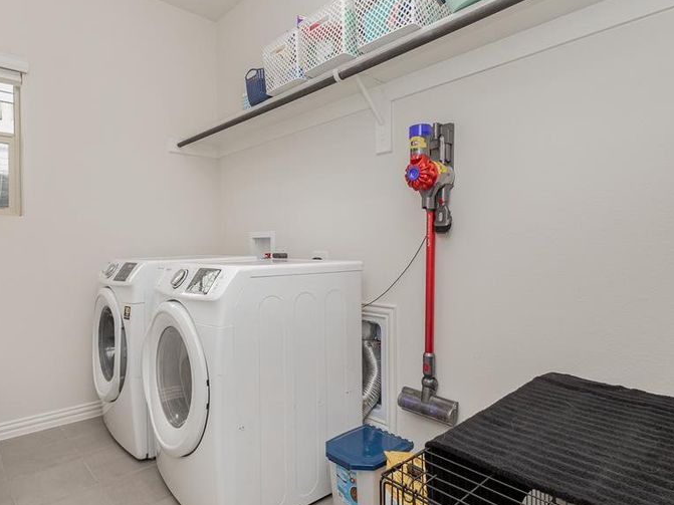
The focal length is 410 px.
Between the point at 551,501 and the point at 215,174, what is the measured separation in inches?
124

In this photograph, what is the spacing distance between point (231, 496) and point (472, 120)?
1.79m

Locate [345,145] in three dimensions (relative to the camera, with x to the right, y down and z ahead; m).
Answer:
(0.04, -0.61, 2.33)

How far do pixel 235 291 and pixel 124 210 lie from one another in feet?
6.10

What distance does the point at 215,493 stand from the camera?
1.52m

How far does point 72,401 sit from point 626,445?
301 centimetres

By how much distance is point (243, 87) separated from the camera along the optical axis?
318 cm

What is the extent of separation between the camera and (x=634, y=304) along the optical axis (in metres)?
1.40

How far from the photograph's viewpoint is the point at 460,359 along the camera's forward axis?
1.83 m

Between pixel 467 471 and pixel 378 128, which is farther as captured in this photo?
pixel 378 128

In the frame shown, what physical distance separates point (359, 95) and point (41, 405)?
2.73 m

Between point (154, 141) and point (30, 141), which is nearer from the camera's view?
point (30, 141)

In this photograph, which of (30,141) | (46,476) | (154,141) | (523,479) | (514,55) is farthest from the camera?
(154,141)

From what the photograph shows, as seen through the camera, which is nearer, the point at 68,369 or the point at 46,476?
the point at 46,476

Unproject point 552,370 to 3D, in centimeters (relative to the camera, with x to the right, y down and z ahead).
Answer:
(79, 44, 158)

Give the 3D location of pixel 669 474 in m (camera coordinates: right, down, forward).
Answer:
(0.62, 0.42, 0.82)

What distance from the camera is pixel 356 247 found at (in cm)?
228

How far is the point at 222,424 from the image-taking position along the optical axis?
1486mm

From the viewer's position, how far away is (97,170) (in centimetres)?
278

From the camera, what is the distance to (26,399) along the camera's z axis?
248 cm

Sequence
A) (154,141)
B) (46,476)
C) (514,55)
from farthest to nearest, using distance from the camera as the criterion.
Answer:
(154,141), (46,476), (514,55)

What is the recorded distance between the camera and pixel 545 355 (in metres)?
1.60

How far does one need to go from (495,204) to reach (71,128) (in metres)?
2.69
